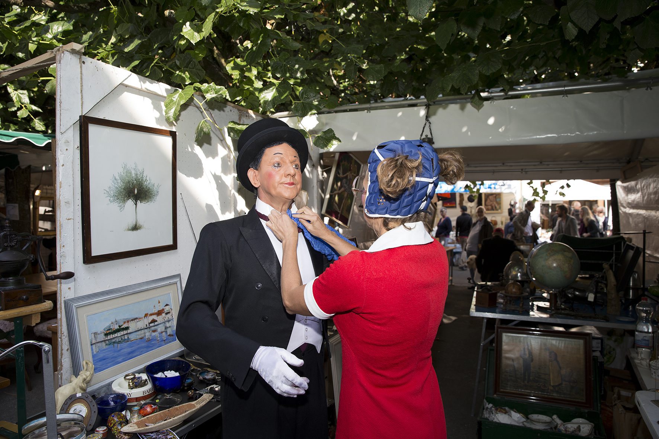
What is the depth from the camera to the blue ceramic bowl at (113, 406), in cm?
205.1
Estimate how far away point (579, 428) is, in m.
3.145
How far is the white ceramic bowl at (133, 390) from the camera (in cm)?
218.6
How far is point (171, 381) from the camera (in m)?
2.346
